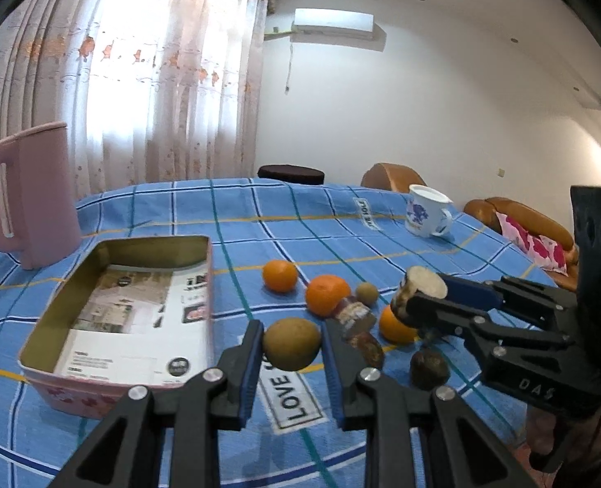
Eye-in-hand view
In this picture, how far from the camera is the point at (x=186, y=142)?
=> 55.7in.
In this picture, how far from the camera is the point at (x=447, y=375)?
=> 6.1in.
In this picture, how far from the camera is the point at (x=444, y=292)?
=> 5.7in.
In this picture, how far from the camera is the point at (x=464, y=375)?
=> 6.9in.
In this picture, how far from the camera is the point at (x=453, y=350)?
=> 8.1in.
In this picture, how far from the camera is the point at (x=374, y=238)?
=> 17.7in.
